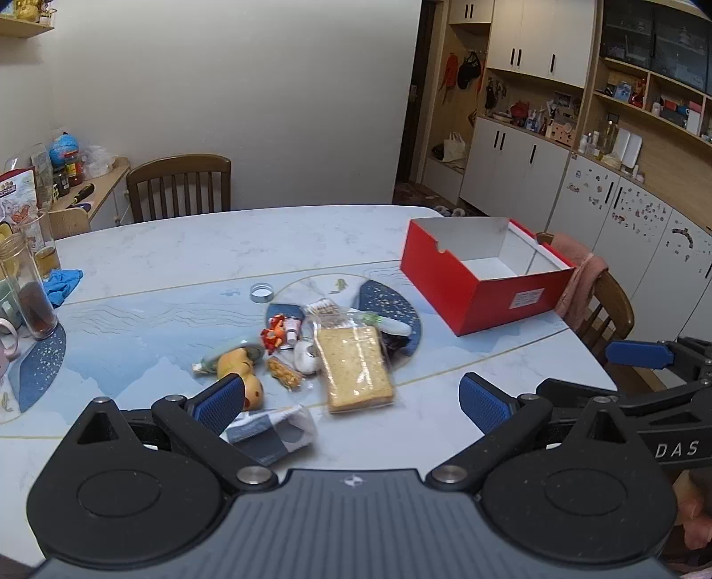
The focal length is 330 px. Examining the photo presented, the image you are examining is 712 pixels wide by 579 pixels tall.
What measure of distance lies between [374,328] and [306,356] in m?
0.10

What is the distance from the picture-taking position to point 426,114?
3009mm

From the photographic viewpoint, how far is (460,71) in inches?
105.83

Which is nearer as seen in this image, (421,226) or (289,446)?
(289,446)

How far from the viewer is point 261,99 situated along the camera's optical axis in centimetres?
119.7

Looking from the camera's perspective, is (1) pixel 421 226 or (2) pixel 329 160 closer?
(1) pixel 421 226

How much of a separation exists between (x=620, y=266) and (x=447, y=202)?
1.81 meters

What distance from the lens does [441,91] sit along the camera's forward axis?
281.7 centimetres

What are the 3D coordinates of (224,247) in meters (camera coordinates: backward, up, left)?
(-0.663, 0.104, 0.270)

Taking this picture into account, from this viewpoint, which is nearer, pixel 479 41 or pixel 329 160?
pixel 329 160

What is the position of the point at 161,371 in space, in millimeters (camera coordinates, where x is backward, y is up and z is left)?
(-395, -101, 261)

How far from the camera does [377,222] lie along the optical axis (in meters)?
0.84

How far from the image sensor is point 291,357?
1.476 feet

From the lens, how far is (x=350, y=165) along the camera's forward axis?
5.090 feet

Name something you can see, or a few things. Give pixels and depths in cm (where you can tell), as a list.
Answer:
- yellow plush toy [243,370]
- small white round case [306,356]: 42.1 cm
- orange wrapped snack [284,373]: 40.6 cm
- marble-pattern table [223,250]: 65.9 cm
- orange crab-like toy [274,334]: 45.2 cm
- blue cloth [65,283]

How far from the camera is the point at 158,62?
90.8 centimetres

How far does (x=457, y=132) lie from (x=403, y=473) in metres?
3.51

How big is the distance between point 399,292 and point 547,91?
8.874ft
